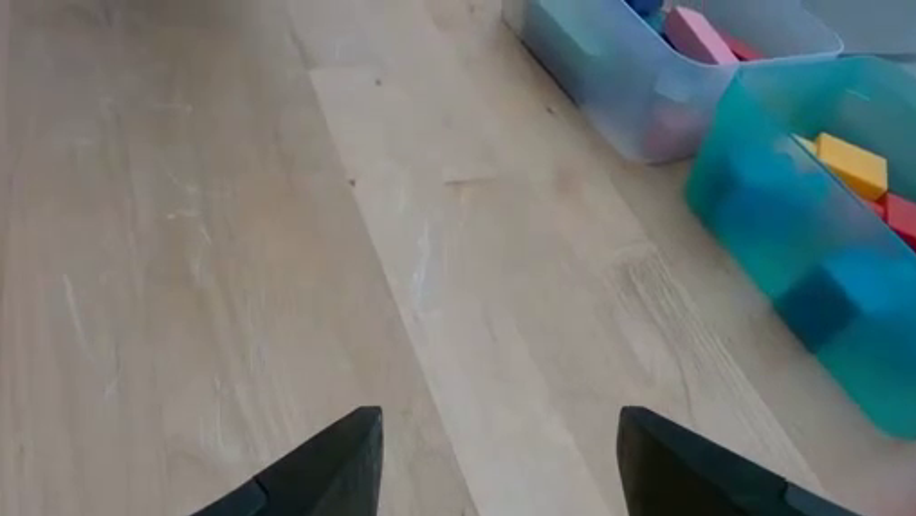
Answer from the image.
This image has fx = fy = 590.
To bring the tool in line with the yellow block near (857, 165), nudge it right.
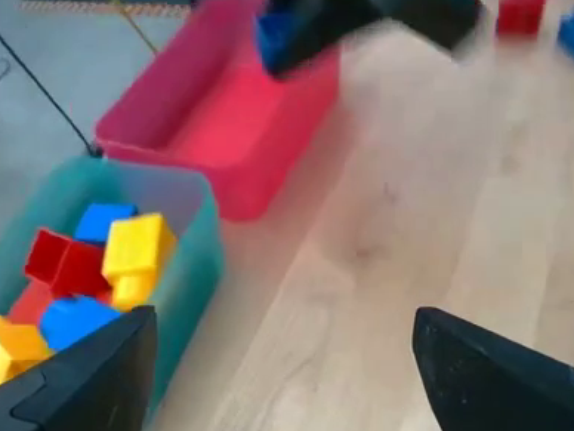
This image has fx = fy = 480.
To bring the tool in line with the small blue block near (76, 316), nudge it left.
